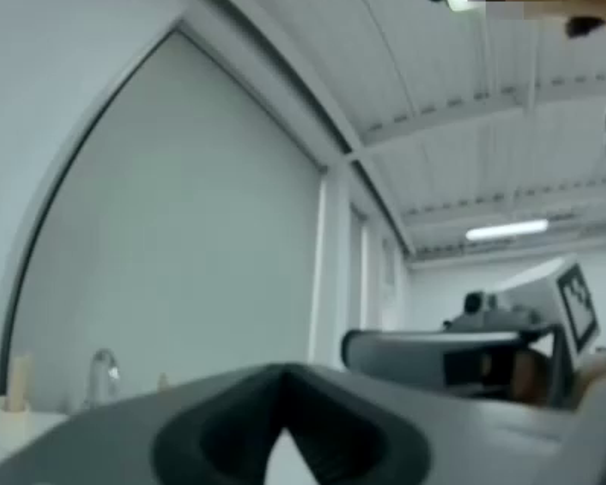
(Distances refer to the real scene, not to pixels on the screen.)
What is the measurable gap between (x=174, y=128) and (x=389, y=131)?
173.7 centimetres

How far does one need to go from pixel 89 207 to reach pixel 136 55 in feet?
1.979

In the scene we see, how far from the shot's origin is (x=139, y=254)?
668 millimetres

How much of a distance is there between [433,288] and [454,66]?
11.745 ft

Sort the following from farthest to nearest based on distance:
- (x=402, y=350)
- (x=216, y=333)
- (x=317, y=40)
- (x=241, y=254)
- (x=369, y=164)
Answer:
(x=369, y=164) → (x=317, y=40) → (x=241, y=254) → (x=216, y=333) → (x=402, y=350)

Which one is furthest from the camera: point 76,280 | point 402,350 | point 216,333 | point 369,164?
point 369,164

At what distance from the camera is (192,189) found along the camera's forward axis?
896 millimetres

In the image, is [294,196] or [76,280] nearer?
[76,280]

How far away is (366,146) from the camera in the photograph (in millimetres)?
1932

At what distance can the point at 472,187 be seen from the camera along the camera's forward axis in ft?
8.323

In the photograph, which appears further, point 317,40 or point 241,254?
point 317,40

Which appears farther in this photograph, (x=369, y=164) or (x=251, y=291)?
(x=369, y=164)

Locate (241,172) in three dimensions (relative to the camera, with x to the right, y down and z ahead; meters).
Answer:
(-0.323, -0.376, 1.167)

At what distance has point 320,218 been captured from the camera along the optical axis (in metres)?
1.854

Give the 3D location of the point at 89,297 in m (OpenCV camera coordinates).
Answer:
(-0.630, 0.160, 0.504)

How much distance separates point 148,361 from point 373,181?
236.2 cm

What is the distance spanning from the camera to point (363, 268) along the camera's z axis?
8.348 ft

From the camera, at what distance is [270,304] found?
47.11 inches

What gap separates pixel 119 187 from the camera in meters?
0.633

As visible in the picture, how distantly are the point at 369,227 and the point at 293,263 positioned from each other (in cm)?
157.0

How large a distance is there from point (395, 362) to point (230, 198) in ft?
3.552

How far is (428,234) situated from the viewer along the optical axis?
377.3cm

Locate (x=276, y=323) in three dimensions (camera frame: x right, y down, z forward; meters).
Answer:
(-0.143, 0.447, 1.218)
